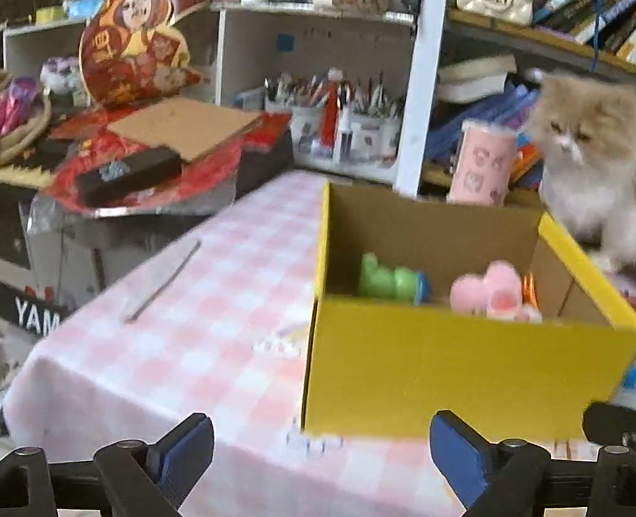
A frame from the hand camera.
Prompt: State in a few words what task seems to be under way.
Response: Sorting toys with a box

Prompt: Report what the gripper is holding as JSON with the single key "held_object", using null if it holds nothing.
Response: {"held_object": null}

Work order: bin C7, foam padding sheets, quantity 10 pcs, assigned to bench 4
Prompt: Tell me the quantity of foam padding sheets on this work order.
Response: The work order lists 10 pcs of foam padding sheets.

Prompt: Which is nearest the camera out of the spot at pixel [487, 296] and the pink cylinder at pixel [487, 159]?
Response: the spot at pixel [487, 296]

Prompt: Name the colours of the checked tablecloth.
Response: Pink and white

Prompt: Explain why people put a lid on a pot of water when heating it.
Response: A lid traps heat and steam, so the water boils sooner and uses less energy.

